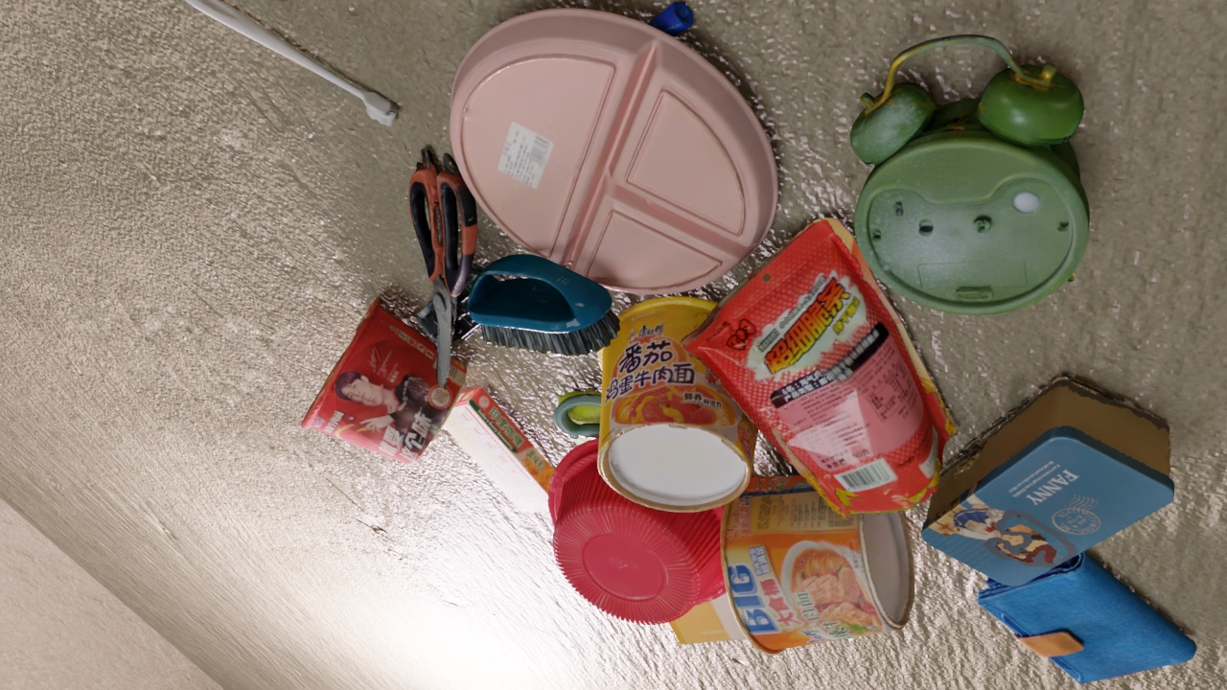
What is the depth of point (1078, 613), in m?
0.70
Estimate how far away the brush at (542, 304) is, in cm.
66.4
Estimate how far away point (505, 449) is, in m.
0.89
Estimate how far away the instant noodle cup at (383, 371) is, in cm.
82.4
